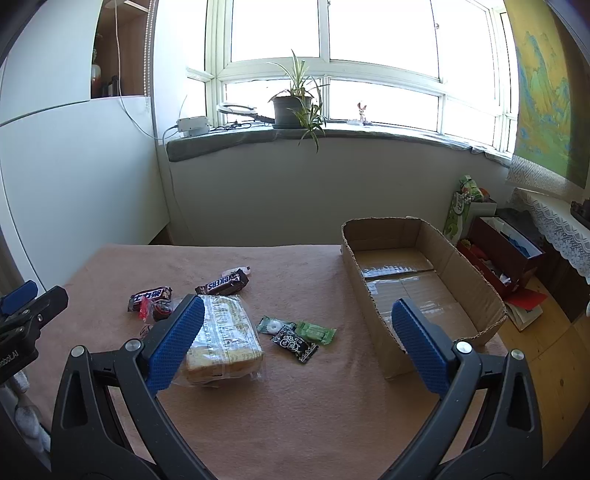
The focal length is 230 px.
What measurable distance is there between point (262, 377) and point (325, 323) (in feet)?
0.347

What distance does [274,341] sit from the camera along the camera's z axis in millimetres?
241

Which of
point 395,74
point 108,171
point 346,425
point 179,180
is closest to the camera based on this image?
point 346,425

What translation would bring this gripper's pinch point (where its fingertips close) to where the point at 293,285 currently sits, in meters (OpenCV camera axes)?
(-0.004, 0.042, 0.209)

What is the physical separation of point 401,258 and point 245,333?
0.294 meters

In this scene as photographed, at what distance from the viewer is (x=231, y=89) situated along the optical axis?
123.8cm

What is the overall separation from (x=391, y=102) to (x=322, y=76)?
0.498 meters

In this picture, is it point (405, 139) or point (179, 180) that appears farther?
point (179, 180)

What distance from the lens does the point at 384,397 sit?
0.173 m

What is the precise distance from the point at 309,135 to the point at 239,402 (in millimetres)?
714

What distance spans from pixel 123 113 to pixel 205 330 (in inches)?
27.77

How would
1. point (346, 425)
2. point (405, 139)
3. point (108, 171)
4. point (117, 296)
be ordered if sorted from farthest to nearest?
point (405, 139) → point (108, 171) → point (117, 296) → point (346, 425)

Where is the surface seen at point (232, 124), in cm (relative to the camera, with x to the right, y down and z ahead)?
(-37.6, -64.2, 119.6)

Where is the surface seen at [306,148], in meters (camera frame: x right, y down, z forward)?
(0.035, -0.278, 0.709)

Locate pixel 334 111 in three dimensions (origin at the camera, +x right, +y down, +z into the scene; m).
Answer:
(0.249, -0.782, 1.300)

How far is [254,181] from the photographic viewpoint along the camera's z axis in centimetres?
75.9

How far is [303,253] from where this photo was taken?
40.6 centimetres

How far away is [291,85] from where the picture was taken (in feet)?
2.270

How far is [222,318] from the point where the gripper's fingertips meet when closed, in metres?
0.136

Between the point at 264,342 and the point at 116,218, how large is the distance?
0.593 metres

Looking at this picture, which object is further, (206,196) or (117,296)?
(206,196)

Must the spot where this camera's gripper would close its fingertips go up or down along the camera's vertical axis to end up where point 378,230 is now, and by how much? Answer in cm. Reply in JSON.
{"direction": "up", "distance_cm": 4.2}

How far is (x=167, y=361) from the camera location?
2.65 inches

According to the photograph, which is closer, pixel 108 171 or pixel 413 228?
pixel 413 228

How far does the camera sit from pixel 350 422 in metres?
0.155

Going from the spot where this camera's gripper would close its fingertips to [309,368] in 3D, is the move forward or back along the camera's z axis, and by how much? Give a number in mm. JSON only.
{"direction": "forward", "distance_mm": 86}

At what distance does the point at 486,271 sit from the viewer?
570mm
